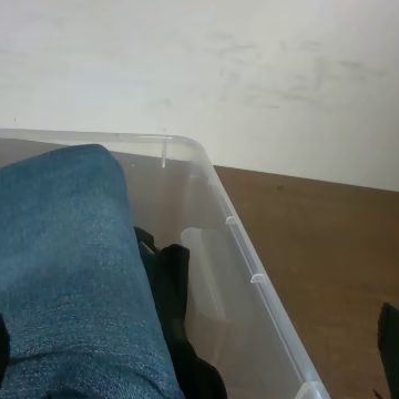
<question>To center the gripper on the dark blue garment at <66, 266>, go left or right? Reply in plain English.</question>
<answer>To bring the tool in line with the dark blue garment at <66, 266>, nudge it left.</answer>
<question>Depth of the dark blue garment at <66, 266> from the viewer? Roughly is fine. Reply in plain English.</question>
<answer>From where the picture was taken, the dark blue garment at <66, 266> is about 16cm away.</answer>
